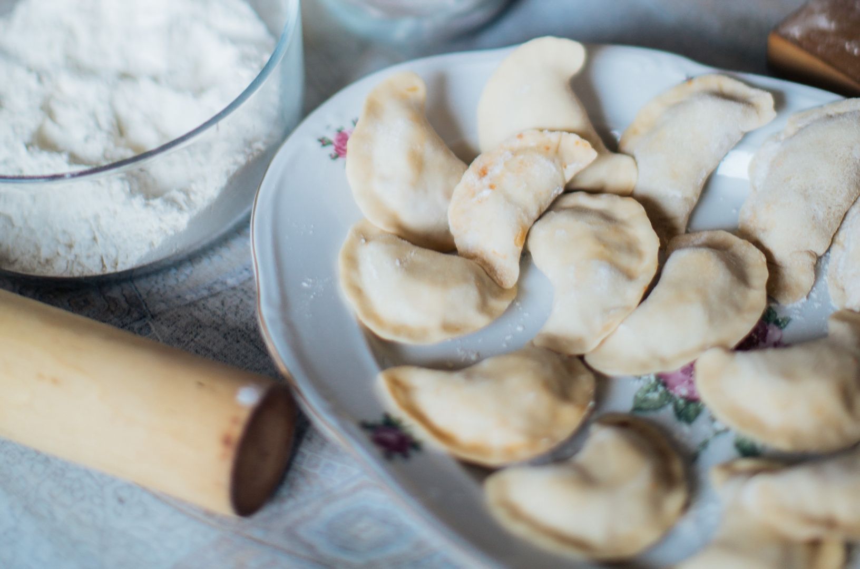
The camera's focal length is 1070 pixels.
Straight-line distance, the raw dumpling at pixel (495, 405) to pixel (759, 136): 19 cm.
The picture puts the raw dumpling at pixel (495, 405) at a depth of 40 cm.
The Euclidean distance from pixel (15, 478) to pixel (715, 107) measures 34 cm.
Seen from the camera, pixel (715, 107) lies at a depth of 47 cm.
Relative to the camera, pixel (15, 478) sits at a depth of 44 cm.
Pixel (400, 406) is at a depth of 41 cm.
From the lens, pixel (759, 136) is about 49 cm away.
